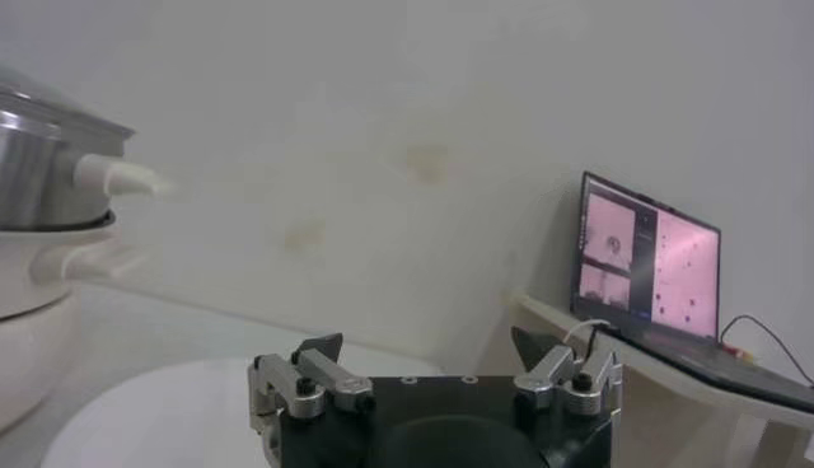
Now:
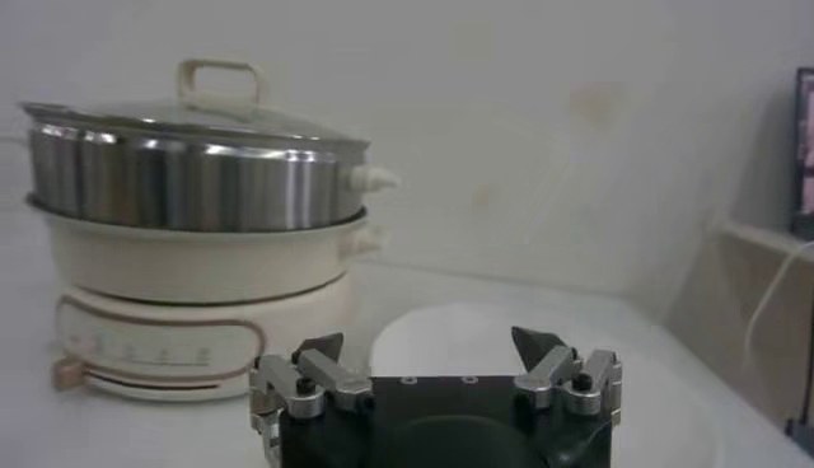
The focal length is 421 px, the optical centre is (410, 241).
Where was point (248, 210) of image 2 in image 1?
out of view
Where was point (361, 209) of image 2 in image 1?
[106, 215]
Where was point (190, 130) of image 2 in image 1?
out of view
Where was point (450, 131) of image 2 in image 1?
[275, 157]
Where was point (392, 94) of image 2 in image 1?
[211, 99]
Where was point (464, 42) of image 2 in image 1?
[306, 67]
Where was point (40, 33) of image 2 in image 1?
out of view
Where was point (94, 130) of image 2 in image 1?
out of view
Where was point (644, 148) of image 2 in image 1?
[464, 215]
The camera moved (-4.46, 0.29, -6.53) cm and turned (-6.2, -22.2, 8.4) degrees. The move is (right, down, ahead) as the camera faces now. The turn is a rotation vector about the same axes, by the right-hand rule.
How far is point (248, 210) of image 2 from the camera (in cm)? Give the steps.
Match in image 1: out of view, so can't triangulate
Depth by eye ≈ 30.7 cm
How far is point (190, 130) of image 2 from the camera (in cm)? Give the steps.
Match in image 1: out of view, so can't triangulate
Depth by eye ≈ 27.9 cm
